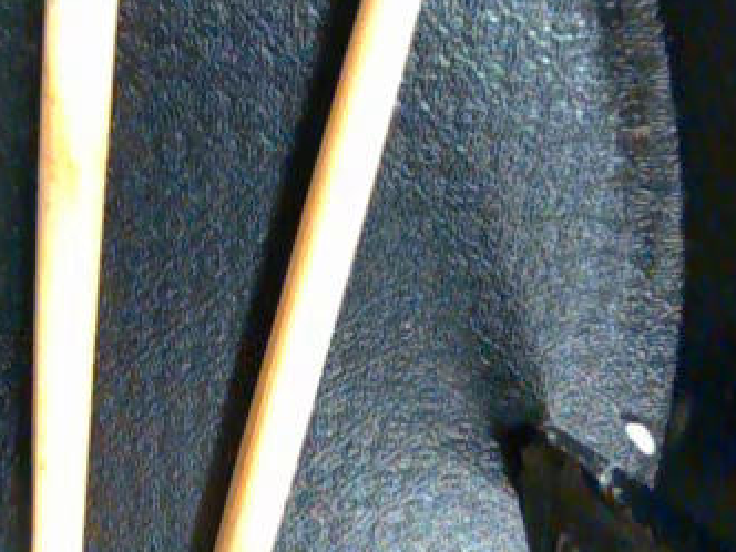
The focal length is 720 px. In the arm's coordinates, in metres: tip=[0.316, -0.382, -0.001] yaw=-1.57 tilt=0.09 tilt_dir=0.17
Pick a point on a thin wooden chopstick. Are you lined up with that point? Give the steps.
Thin wooden chopstick: at (351, 156)
Where the gripper would land: (254, 469)
Error right in the image ≈ 0.010 m
Error up in the image ≈ 0.044 m
Image right, in the arm's axes = (cos(yaw), sin(yaw)) = (cos(-1.57), sin(-1.57)) = (0.001, -1.000)
Image up, in the arm's axes = (-sin(yaw), cos(yaw)) = (1.000, 0.001)
Move = error right * image right + error up * image up = 0.010 * (0.001, -1.000) + 0.044 * (1.000, 0.001) = (0.044, -0.010) m
Target = tip + move = (0.316, -0.382) + (0.044, -0.010) = (0.360, -0.392) m
Length of the move = sqrt(0.044^2 + (-0.010)^2) = 0.045 m
Lined up (within 0.02 m)? 0.045 >= 0.02, so no
